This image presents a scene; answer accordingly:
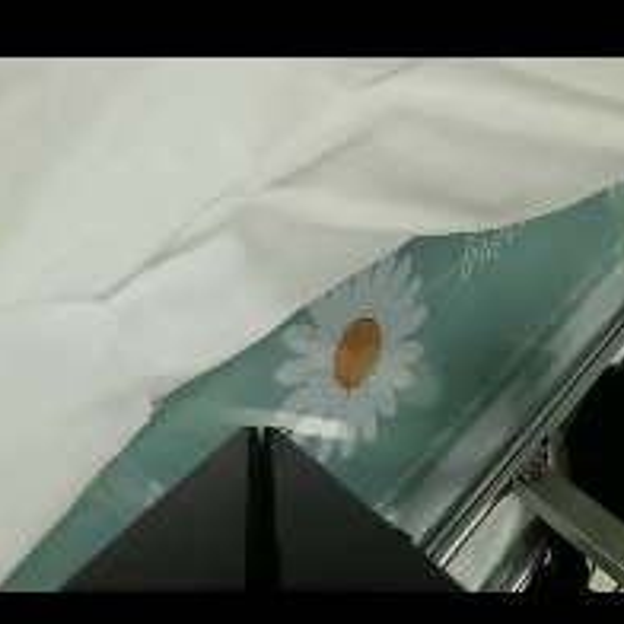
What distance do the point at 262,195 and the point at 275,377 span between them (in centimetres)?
8.7

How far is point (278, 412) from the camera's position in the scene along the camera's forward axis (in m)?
0.368

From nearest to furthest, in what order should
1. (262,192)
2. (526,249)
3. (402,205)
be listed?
(262,192) → (402,205) → (526,249)

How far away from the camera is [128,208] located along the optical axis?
0.914ft

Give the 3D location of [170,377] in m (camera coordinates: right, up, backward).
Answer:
(-0.058, -0.027, -0.312)

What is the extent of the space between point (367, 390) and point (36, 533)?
0.197m

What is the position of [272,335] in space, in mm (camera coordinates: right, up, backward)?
(-18, -11, -352)

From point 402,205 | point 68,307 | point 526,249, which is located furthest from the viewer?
point 526,249

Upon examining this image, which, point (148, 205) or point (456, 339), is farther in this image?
point (456, 339)

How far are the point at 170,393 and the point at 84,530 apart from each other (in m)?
0.064

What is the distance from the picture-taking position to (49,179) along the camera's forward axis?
9.97 inches

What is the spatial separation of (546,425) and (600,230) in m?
0.153

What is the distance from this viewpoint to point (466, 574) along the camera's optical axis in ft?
1.862

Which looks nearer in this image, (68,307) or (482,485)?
(68,307)

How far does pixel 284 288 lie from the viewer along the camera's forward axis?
35.0cm

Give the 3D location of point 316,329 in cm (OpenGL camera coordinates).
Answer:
(0.2, -0.9, -37.4)

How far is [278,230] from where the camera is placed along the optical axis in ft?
1.110

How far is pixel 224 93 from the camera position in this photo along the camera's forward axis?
0.300 meters

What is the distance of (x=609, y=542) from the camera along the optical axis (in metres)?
0.506

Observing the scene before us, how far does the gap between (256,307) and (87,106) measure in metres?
0.117

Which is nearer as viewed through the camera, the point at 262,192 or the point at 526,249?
the point at 262,192

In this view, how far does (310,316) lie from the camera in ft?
1.208

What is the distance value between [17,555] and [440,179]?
27.6 centimetres
